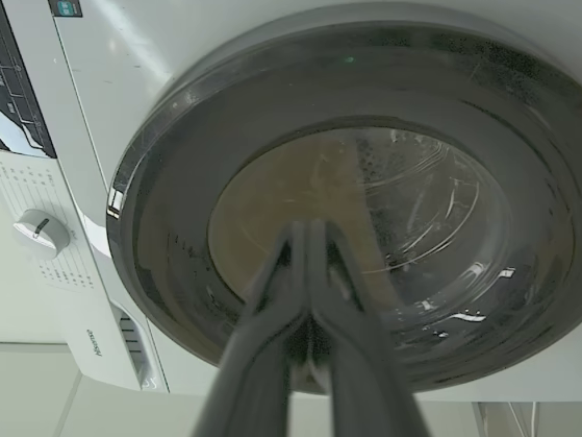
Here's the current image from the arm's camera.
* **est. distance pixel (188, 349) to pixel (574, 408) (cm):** 87
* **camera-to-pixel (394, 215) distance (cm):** 56
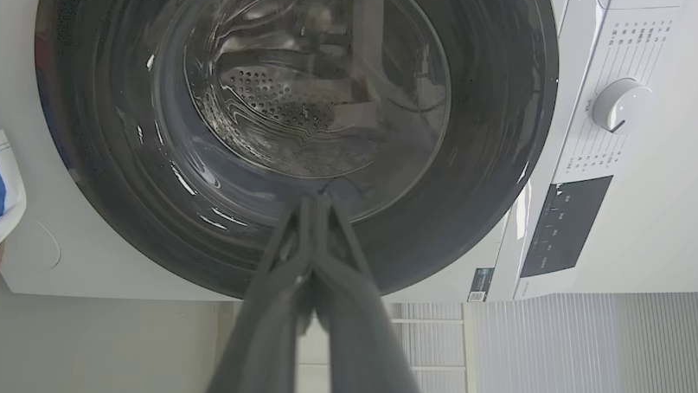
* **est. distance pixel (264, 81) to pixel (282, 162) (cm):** 11
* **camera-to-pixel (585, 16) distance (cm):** 40
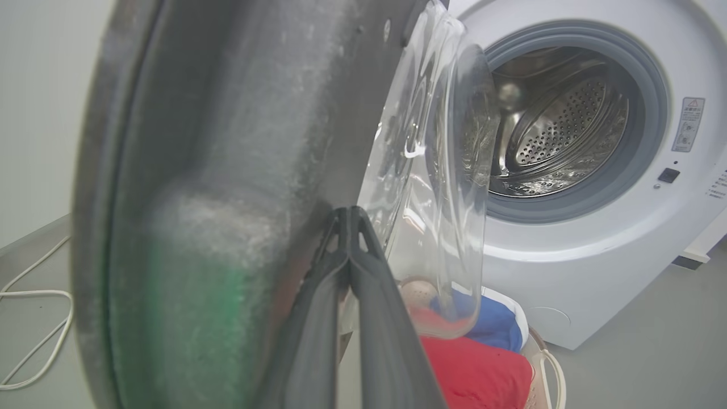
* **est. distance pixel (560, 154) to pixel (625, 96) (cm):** 12
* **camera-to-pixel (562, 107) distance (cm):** 44
